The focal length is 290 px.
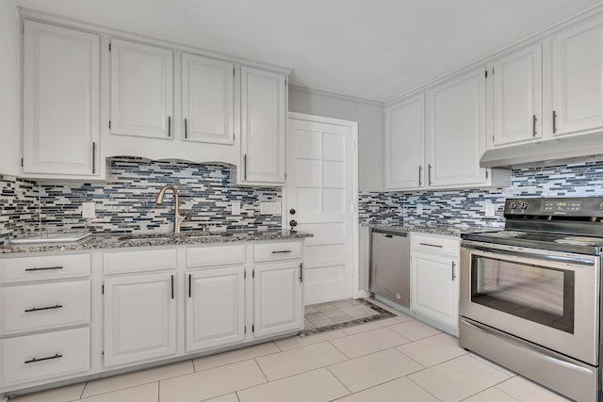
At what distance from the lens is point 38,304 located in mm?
1734

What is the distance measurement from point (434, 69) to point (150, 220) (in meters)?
2.90

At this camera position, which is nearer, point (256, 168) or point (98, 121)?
point (98, 121)

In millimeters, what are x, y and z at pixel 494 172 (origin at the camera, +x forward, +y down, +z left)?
(2539, -244, -1661)

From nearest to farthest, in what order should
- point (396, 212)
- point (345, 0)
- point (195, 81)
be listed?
point (345, 0) < point (195, 81) < point (396, 212)

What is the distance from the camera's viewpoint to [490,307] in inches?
83.8

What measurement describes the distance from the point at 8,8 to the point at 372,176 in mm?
3357

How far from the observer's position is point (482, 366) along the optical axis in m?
2.07

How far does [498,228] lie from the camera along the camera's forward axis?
2.68 m

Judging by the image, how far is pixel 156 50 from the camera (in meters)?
2.27

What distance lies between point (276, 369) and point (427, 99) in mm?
2891

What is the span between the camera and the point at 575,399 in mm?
1670

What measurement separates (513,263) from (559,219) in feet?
1.86

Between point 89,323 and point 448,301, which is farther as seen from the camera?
point 448,301

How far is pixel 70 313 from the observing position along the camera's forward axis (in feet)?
5.91

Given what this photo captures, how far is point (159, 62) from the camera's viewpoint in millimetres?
2275

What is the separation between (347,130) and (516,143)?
1693 millimetres

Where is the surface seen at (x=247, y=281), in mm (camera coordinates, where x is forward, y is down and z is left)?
(2262, 615, 416)

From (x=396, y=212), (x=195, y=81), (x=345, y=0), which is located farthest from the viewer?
(x=396, y=212)

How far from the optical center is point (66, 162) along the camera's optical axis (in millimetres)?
2047

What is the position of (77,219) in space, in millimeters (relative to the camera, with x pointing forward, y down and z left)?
(2277, 146, 1730)

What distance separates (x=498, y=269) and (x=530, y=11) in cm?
174

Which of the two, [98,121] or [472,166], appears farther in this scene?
[472,166]
